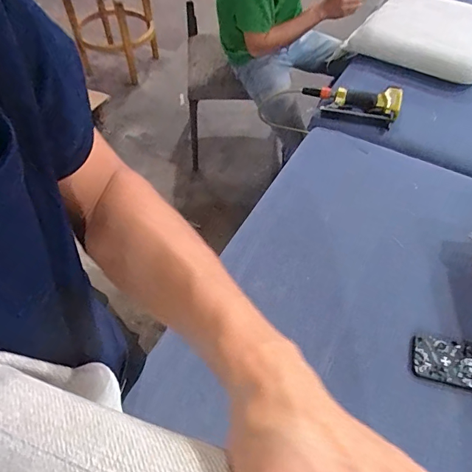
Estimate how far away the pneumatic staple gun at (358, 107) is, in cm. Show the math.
Edges: (301, 93), (403, 93)
True size ~ 26.5 cm
Size in pixels = 403 - 301 = 102 px
Focal length ~ 410 px
Distance from the camera = focal length * true size / size in pixels = 410 * 26.5 / 102 = 106.5 cm
